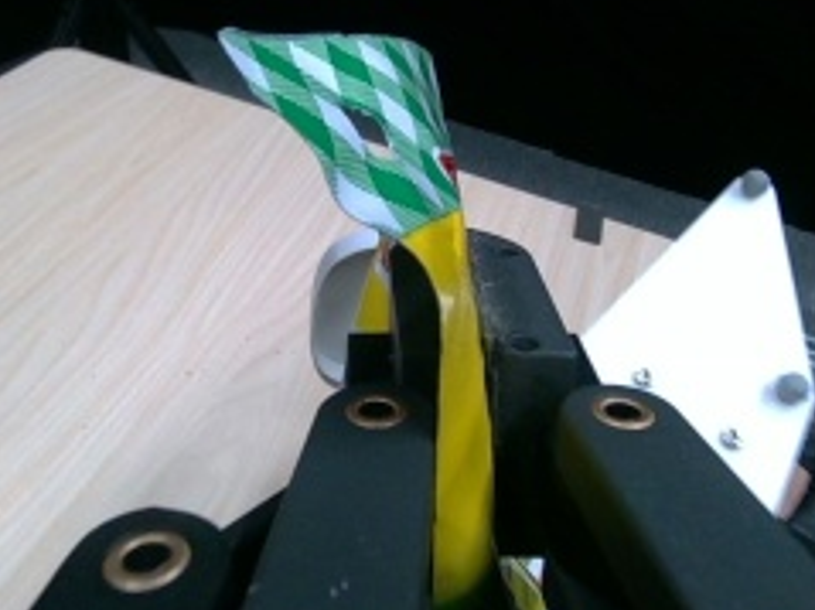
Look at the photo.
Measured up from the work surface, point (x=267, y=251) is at 0 centimeters.
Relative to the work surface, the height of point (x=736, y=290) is 24 centimeters.
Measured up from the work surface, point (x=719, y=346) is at 23 centimeters.
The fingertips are 27 centimeters off the work surface.
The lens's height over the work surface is 35 centimeters.
